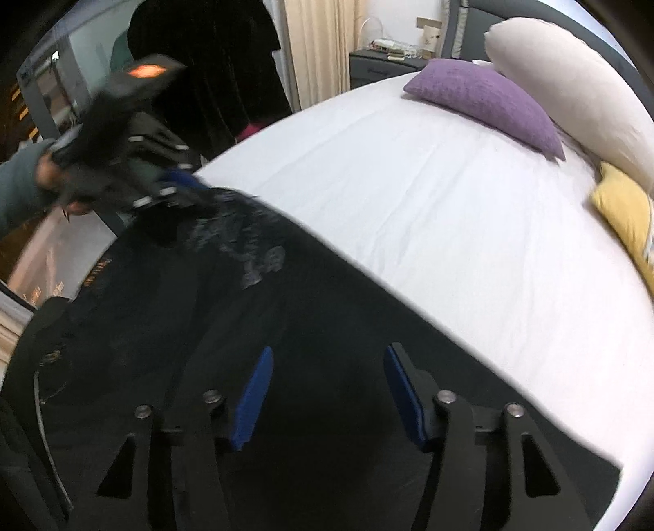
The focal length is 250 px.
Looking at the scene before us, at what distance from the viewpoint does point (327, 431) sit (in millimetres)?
143

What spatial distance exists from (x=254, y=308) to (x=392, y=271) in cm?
11.7

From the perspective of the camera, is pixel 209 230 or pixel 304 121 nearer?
pixel 209 230

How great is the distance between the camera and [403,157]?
11.27 inches

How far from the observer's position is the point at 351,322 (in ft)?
0.59

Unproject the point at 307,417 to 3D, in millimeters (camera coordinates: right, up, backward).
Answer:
(-13, -91, -148)

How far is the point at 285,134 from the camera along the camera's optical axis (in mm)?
323

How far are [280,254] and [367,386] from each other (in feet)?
0.42

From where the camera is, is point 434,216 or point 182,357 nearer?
point 182,357

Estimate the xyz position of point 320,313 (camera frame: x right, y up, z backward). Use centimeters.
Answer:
(-0.5, -2.5, -18.4)

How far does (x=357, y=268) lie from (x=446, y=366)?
0.10 m

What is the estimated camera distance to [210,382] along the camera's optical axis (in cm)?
15.9

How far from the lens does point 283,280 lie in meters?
0.20

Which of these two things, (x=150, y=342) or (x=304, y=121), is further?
(x=304, y=121)

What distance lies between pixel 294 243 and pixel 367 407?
14.5 cm

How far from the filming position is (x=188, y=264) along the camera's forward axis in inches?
8.30

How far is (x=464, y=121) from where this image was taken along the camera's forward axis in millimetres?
359
